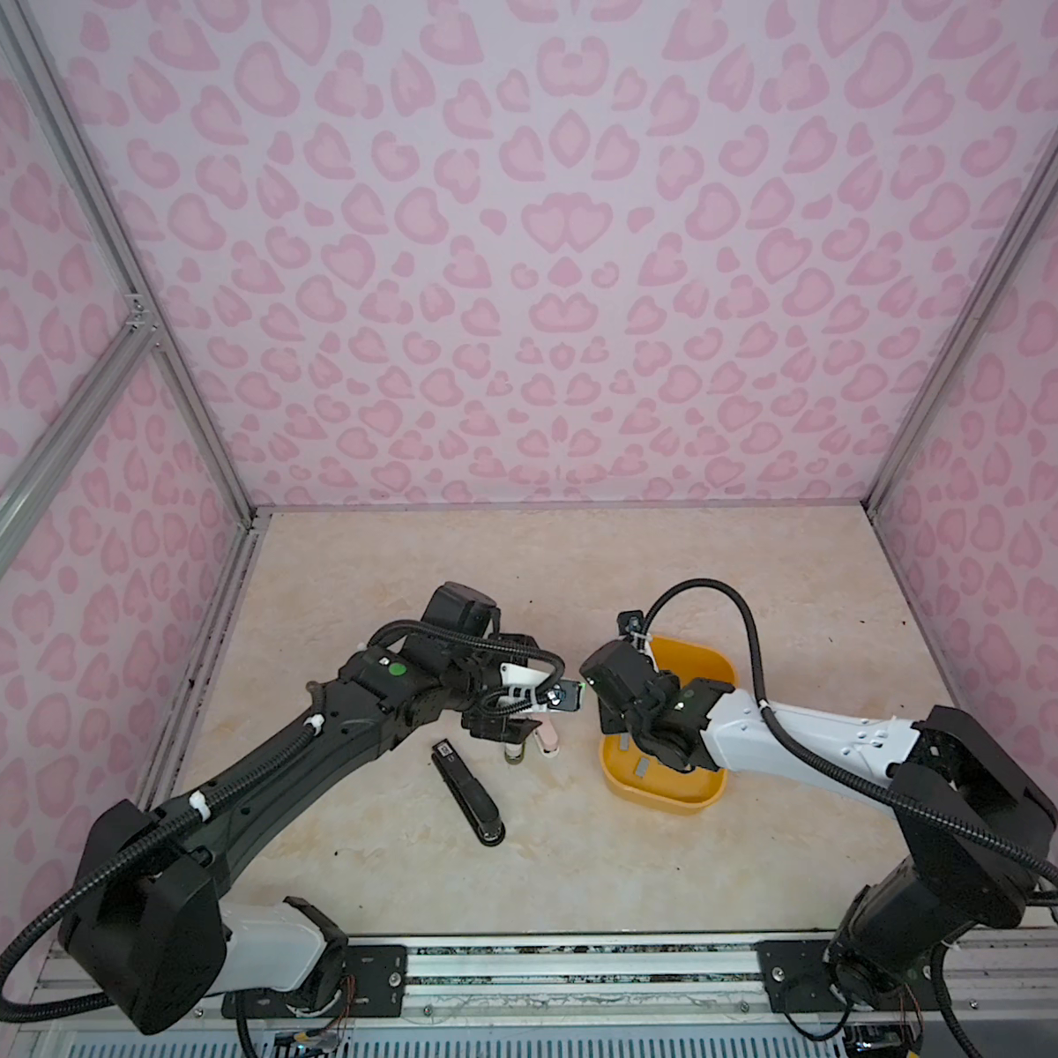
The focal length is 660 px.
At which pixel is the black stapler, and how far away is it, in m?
(477, 804), 0.848 m
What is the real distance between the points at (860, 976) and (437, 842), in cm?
49.0
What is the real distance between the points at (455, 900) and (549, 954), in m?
0.128
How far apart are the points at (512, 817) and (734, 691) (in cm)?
39.0
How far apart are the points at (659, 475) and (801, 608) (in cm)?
34.4
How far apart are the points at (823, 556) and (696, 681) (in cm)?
61.2
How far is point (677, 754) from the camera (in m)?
0.632
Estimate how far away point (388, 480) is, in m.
1.225
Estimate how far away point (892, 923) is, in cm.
58.6
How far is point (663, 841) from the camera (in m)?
0.853
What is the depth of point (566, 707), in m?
0.665
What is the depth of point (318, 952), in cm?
63.5
